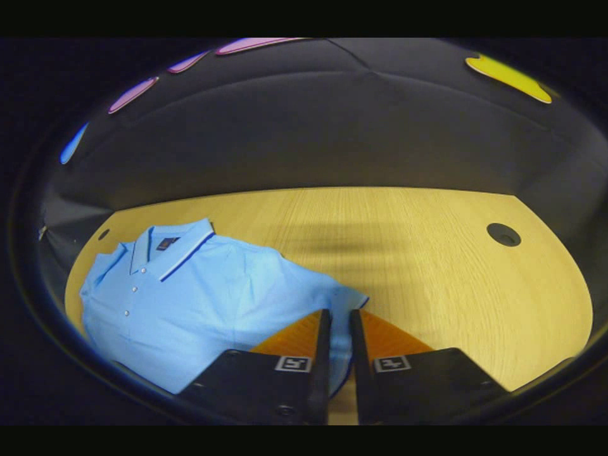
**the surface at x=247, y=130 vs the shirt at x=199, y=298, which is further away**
The surface at x=247, y=130

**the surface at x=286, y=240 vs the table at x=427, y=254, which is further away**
The surface at x=286, y=240

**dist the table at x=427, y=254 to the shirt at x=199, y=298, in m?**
Approx. 0.249 m

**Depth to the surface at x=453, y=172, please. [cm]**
Approx. 24.2 cm

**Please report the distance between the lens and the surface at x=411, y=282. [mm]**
Approx. 147 mm

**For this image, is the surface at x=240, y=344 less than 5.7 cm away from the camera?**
No

